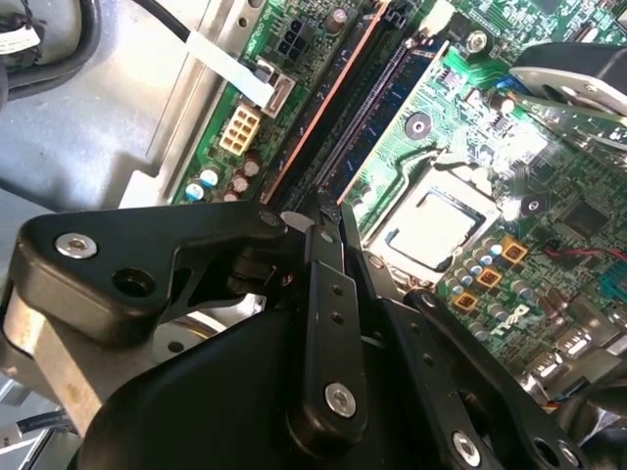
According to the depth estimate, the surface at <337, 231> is 13.5 cm from the camera.
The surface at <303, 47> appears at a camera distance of 14.5 cm.
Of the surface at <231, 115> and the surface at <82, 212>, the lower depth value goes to the surface at <82, 212>.
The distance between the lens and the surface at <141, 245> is 7.8 cm.
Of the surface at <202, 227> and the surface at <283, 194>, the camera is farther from the surface at <283, 194>.
